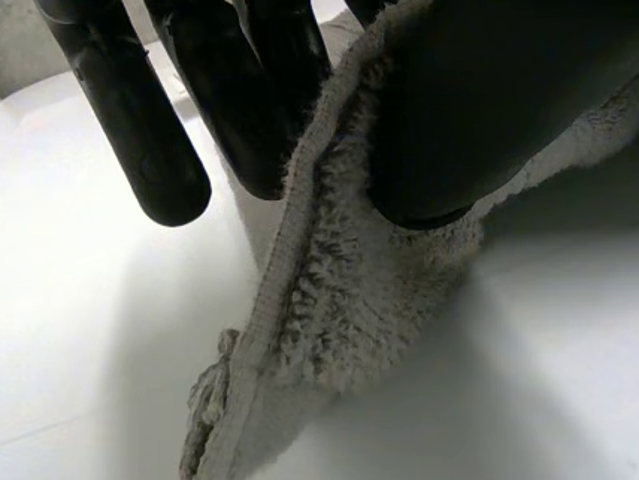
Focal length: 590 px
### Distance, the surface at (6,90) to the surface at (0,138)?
About 17.8 centimetres

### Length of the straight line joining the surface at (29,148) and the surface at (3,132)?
About 8.1 centimetres

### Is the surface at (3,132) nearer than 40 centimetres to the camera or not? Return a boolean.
False

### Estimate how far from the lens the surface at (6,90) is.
About 62.4 centimetres

